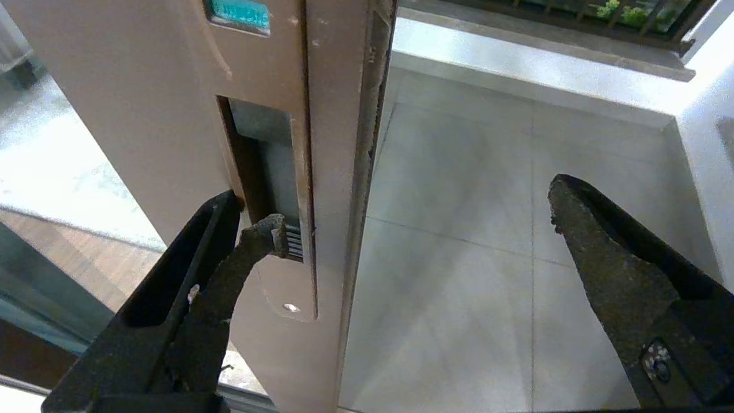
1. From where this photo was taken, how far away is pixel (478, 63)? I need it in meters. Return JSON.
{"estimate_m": 1.609}
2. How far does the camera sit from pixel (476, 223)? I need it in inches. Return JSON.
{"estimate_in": 50.4}
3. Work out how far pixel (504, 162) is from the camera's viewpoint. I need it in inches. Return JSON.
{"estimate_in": 55.3}
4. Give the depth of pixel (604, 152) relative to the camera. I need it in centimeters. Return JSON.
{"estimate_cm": 145.4}
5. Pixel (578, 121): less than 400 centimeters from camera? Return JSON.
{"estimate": true}
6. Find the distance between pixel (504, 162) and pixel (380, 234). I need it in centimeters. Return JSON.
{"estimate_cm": 53.4}
